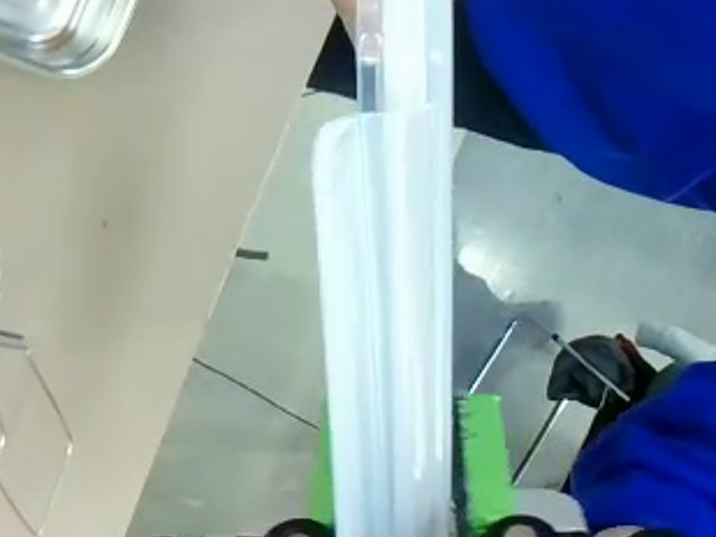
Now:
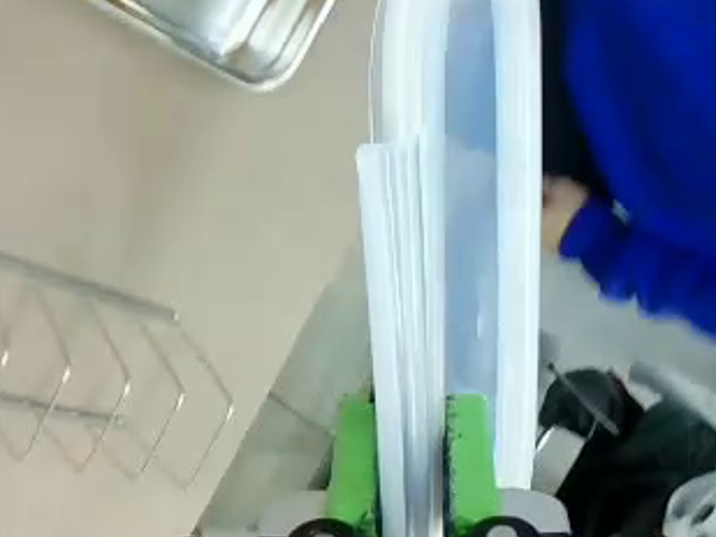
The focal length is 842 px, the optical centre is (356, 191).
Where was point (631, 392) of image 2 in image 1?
[642, 356]
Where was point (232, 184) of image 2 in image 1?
[80, 187]
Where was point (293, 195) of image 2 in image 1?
[157, 193]
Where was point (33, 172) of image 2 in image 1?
out of view
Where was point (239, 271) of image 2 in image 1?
[107, 286]
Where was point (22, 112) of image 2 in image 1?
out of view
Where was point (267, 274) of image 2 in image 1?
[141, 285]
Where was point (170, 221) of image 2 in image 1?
[12, 237]
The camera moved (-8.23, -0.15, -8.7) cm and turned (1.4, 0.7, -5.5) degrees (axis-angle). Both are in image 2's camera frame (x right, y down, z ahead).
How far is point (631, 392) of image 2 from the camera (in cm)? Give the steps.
Match in image 1: (642, 356)
Lens distortion: too large to triangulate
Depth by eye ≈ 213.9 cm
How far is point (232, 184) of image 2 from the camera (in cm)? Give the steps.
Match in image 1: (80, 187)
Lens distortion: too large to triangulate
Depth by eye ≈ 55.0 cm
